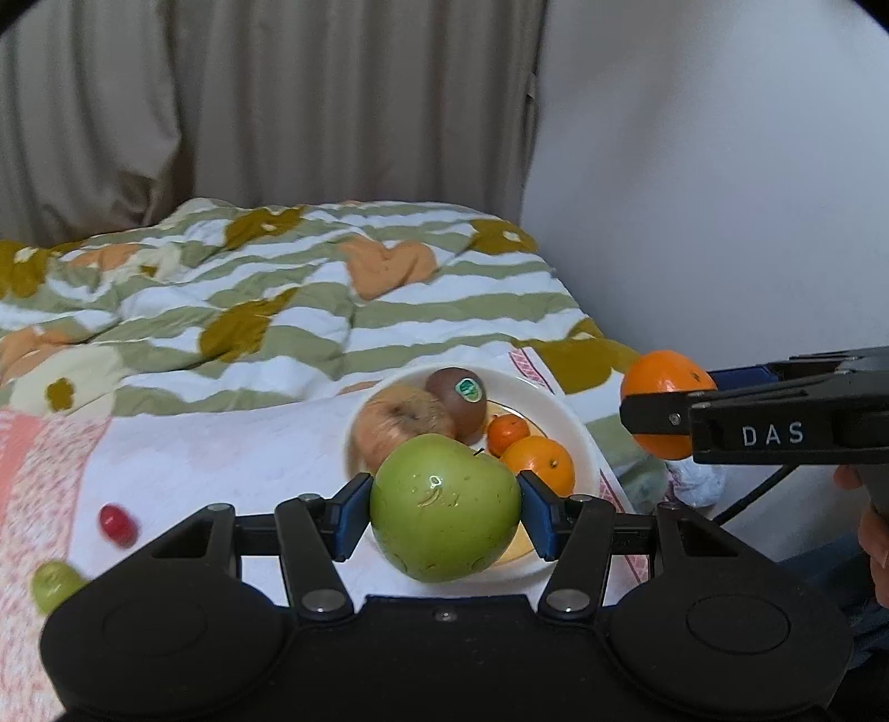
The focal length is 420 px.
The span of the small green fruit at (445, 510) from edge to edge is 0.048 m.
